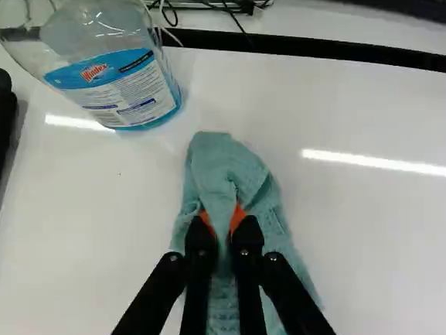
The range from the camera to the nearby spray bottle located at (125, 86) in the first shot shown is 17.8 centimetres.
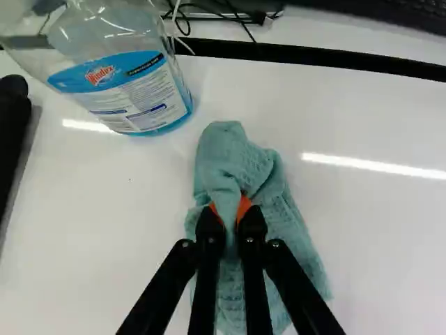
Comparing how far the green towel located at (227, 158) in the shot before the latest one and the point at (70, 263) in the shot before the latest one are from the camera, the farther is the point at (70, 263) in the shot before the latest one.
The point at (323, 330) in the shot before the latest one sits 7.9 centimetres from the camera.
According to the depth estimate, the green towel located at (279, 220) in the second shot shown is 16.7 centimetres from the camera.
